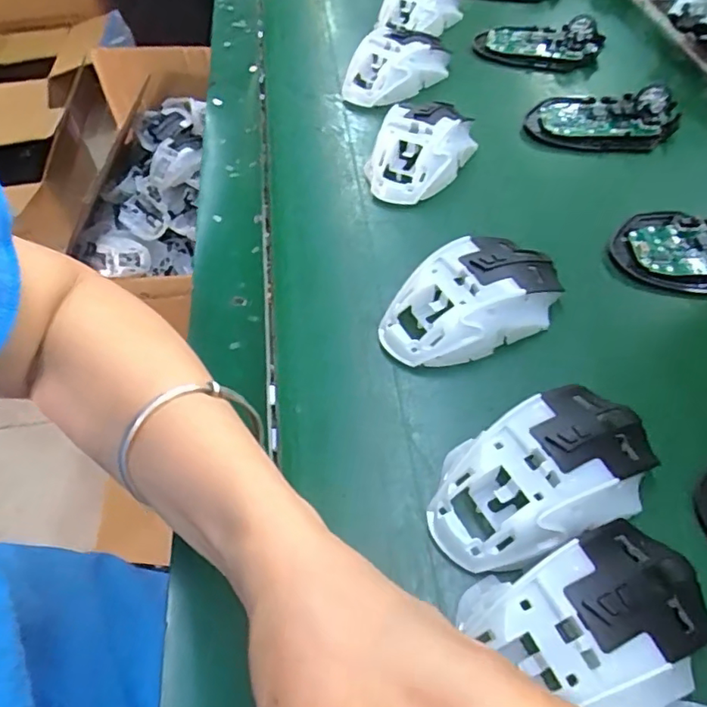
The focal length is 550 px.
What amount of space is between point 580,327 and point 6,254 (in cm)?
30.9

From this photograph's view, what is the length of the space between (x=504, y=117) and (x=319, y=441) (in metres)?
0.326

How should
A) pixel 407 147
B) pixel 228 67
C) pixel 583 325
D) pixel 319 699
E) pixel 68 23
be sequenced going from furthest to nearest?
pixel 68 23
pixel 228 67
pixel 407 147
pixel 583 325
pixel 319 699

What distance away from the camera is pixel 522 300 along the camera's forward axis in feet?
1.039

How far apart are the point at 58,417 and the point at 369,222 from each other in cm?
24.5

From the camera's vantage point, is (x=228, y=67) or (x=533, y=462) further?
(x=228, y=67)

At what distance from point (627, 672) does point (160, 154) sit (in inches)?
36.21

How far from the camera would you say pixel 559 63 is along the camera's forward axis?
51.6 cm

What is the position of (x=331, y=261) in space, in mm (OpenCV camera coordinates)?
(-16, -65, 394)

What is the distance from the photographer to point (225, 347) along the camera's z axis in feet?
1.124

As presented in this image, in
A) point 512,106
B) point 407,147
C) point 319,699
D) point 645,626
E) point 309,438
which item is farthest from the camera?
point 512,106

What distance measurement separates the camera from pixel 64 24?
1.737 m

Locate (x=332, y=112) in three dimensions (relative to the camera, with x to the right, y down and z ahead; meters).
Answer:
(-0.019, -0.218, 0.502)

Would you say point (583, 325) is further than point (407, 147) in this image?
No

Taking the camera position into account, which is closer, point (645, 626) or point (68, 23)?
point (645, 626)

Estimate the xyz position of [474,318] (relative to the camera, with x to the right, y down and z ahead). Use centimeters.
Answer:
(6.8, -2.0, 30.9)

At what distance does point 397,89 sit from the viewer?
48.7cm

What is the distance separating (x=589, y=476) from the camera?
24.6 centimetres

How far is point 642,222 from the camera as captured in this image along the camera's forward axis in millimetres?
378

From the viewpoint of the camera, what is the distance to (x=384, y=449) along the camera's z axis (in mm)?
298

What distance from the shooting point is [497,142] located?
450 mm

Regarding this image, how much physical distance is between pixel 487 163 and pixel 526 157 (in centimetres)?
3.1

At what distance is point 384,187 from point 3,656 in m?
0.350
